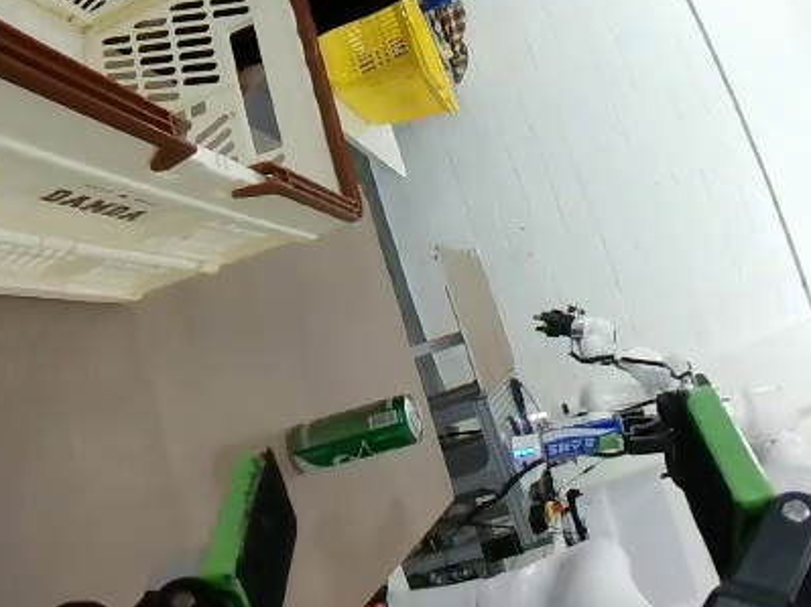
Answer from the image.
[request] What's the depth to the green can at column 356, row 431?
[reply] 691 millimeters
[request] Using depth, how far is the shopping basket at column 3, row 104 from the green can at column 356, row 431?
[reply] 551 millimeters
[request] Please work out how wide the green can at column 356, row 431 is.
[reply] 53 millimeters
